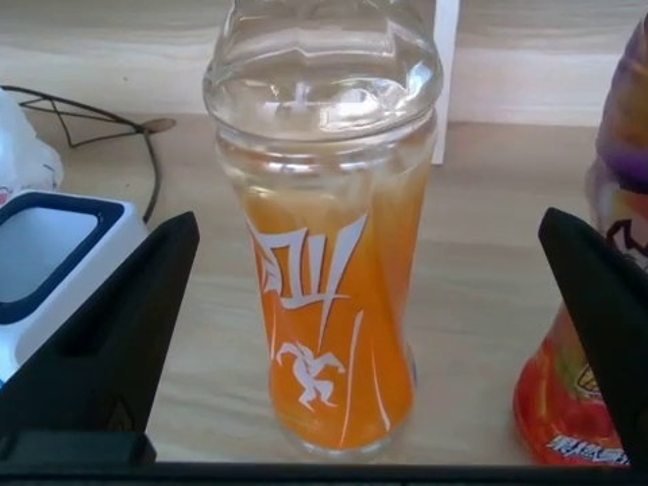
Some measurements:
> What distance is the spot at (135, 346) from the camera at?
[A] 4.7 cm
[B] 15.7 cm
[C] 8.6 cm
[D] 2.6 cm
[C]
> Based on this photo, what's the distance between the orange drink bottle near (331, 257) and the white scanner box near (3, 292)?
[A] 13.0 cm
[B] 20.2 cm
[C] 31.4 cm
[B]
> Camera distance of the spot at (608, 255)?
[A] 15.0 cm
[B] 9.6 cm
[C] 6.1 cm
[B]
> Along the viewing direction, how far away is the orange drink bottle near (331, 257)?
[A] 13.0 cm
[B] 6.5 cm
[A]
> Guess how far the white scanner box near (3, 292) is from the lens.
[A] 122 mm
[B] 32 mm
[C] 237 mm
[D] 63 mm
[C]
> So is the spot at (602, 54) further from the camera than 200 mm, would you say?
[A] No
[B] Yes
[B]
